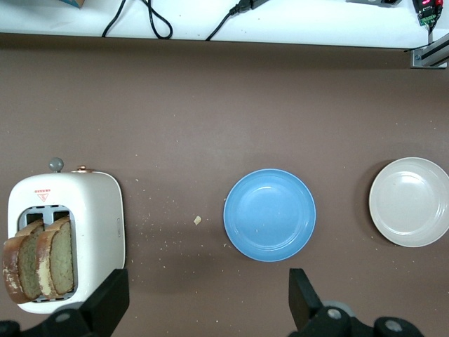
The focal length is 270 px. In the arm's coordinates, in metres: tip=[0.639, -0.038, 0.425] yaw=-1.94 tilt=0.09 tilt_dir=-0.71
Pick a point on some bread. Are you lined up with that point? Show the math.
Bread: pixel (38, 256)
Where the gripper would land: (216, 198)
Error right in the image ≈ -0.238 m
Error up in the image ≈ -0.048 m
Image right, in the arm's axes = (cos(yaw), sin(yaw)) = (cos(-1.94), sin(-1.94)) = (-0.361, -0.933)
Image up, in the arm's axes = (-sin(yaw), cos(yaw)) = (0.933, -0.361)
Move = error right × image right + error up × image up = -0.238 × (-0.361, -0.933) + (-0.048) × (0.933, -0.361) = (0.041, 0.239) m
Target = tip + move = (0.639, -0.038) + (0.041, 0.239) = (0.680, 0.201) m
Distance to move = √(0.041² + 0.239²) = 0.242 m
Lined up (within 0.02 m)? 0.242 ≥ 0.02, so no
